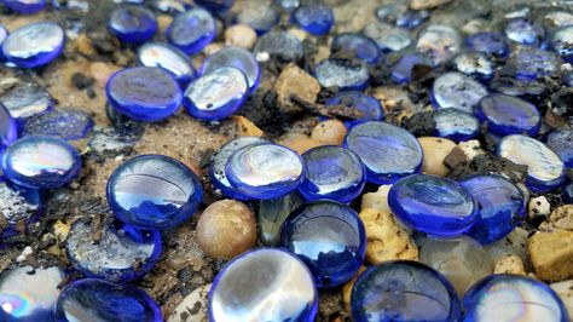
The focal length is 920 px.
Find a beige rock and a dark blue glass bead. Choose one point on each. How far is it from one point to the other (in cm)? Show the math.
Beige rock: at (386, 237), depth ≈ 17.4 cm
Dark blue glass bead: at (154, 191), depth ≈ 17.5 cm
Difference in the image plane ≈ 4.5 cm
Depth difference = 17.5 - 17.4 = 0.1 cm
Straight-line distance = sqrt(difference in the image plane^2 + depth difference^2) = sqrt(4.5^2 + 0.1^2) = 4.5 cm
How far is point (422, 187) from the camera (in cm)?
17.3
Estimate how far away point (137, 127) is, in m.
0.205
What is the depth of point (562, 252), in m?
0.168
